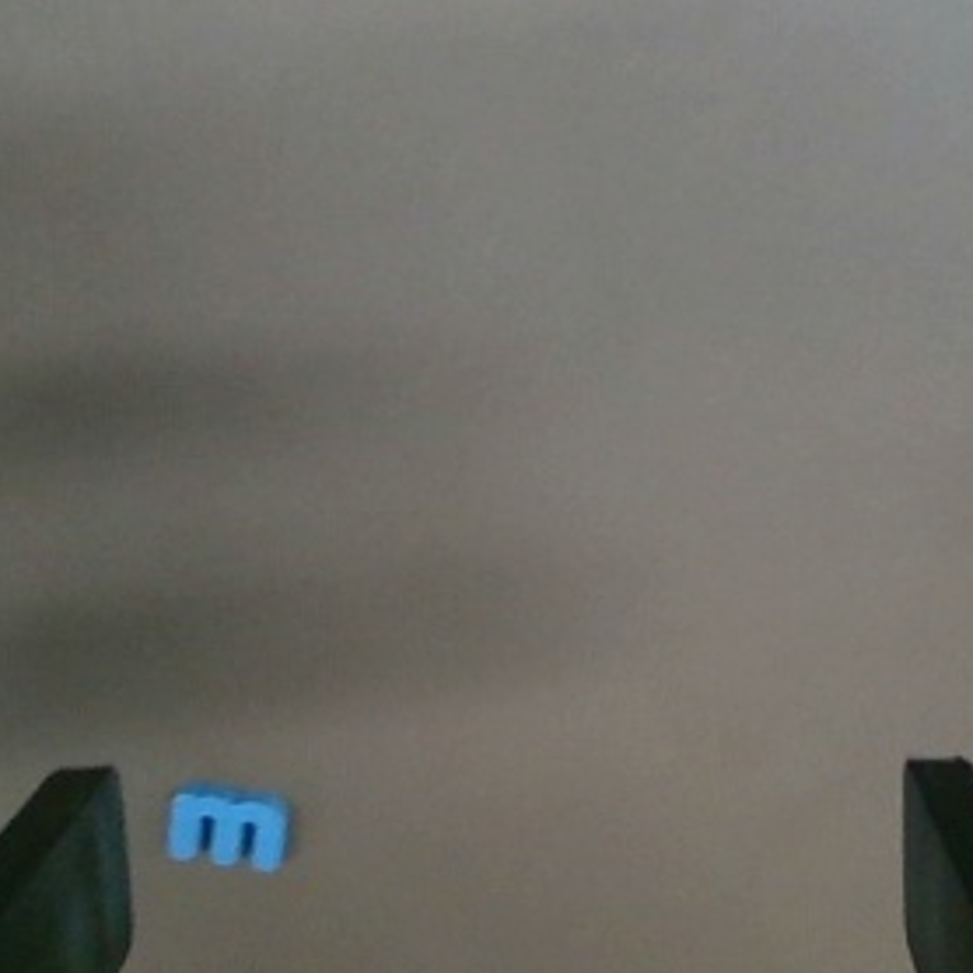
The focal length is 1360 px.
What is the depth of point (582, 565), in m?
0.434
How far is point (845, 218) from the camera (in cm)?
41.8
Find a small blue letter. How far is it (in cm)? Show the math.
Location: (236, 827)
Edges: (169, 819), (287, 836)
Span in pixels = sqrt((287 - 169)^2 + (836 - 819)^2) = 119 px
Real span ≈ 3.9 cm
Depth = focal length * real span / span in pixels = 1360 * 3.9 / 119 = 44.6 cm
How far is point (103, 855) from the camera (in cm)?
14.4
